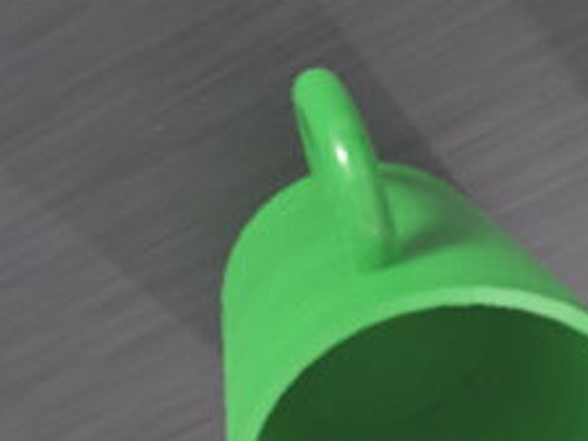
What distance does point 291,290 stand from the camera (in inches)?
7.52

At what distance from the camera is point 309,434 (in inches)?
10.46

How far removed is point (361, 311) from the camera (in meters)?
0.162

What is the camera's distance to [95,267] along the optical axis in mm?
264

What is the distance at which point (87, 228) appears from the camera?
10.24 inches
